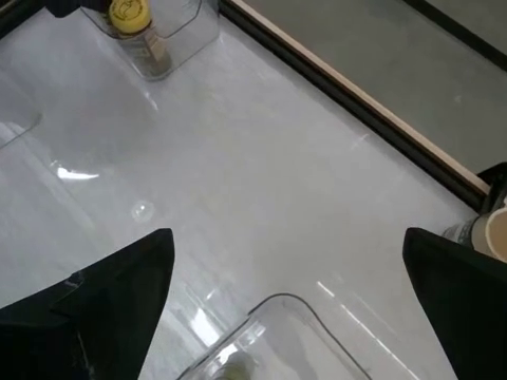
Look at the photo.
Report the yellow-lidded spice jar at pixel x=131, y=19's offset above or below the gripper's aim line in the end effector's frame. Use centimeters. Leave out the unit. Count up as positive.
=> 10.3
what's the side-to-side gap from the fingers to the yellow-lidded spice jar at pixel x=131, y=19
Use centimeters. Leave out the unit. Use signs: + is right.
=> -17.0
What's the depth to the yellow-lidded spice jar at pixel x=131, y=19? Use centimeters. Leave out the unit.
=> 40.9
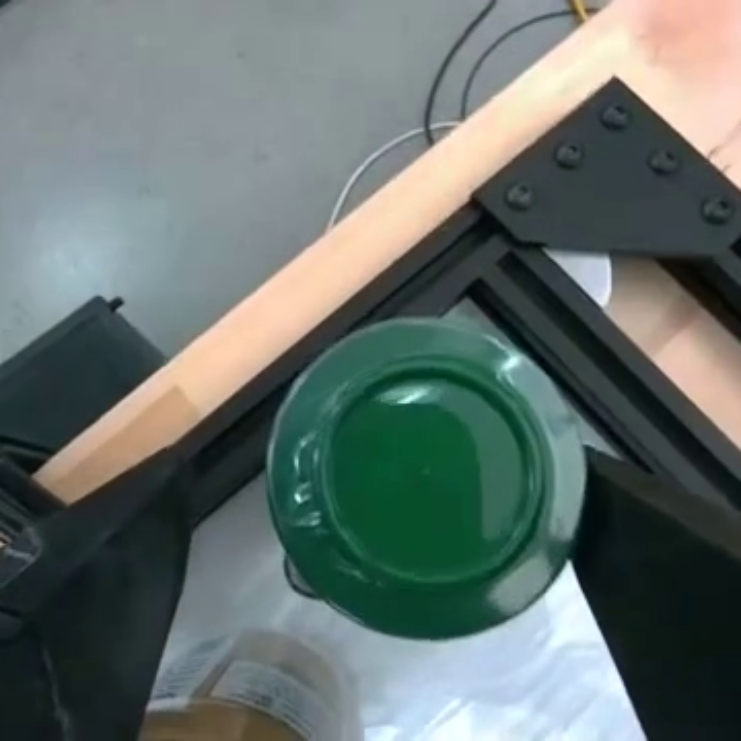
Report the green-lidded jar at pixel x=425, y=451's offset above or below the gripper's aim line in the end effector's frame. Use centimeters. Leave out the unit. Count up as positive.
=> 1.0
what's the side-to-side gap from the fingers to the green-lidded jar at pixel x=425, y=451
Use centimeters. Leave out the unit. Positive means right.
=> 0.4
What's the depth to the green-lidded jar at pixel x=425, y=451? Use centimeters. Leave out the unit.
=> 9.8
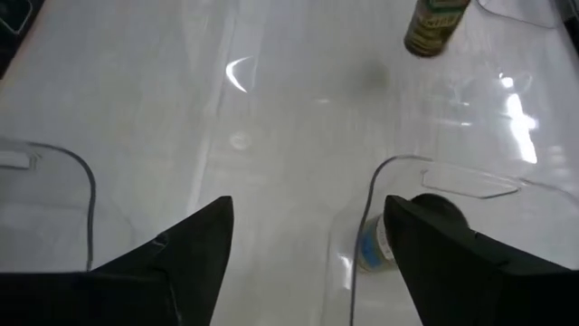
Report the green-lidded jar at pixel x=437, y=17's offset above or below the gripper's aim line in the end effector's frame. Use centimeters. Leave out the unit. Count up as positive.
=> 8.8
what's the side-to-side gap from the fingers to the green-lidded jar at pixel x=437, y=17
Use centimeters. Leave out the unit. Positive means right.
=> 13.7
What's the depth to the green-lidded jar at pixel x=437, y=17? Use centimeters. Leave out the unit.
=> 28.8
